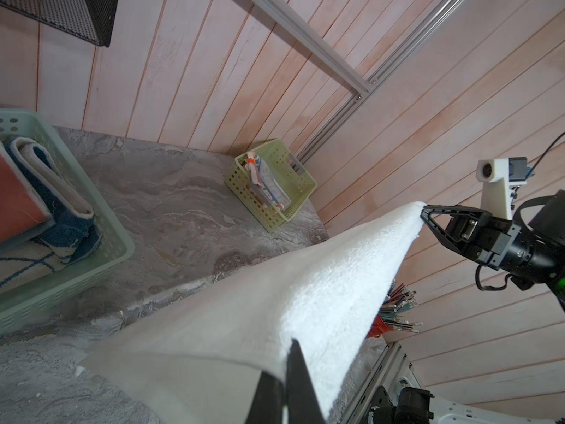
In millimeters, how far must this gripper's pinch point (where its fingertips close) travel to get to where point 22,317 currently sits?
358

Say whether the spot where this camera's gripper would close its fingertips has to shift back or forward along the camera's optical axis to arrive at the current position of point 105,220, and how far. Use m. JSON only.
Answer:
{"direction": "forward", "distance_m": 0.251}

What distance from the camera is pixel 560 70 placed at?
0.563 m

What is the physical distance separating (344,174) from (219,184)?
48.8 centimetres

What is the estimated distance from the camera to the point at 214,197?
0.612 m

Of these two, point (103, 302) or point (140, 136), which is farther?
point (140, 136)

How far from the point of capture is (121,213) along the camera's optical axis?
44.2 centimetres

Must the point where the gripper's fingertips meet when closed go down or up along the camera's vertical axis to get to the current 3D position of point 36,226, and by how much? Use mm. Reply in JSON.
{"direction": "up", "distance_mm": 35}

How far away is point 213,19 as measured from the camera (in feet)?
1.478

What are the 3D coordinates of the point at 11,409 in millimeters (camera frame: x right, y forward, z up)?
(-294, 255, -201)

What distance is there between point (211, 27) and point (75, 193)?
0.362 m

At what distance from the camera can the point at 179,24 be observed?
431 mm

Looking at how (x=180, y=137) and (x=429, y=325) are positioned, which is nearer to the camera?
(x=180, y=137)

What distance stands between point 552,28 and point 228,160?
0.862m

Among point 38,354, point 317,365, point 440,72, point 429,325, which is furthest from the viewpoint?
point 429,325

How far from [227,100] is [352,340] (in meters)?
0.609

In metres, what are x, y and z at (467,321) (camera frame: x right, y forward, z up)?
(0.552, 0.696, -0.305)

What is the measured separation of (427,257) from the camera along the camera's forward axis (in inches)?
29.69

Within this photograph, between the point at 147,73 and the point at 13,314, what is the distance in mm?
414

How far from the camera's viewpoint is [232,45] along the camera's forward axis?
50.6 cm

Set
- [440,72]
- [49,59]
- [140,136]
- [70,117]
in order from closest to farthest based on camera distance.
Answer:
[49,59] < [70,117] < [140,136] < [440,72]

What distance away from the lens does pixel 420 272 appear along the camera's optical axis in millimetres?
769

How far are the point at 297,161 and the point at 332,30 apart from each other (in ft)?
1.183

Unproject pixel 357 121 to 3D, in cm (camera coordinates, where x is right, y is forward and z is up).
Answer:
(27.1, 86.2, 30.6)

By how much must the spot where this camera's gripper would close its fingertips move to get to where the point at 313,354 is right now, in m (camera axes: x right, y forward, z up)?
(0.014, 0.015, -0.008)

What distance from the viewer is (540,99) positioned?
586 millimetres
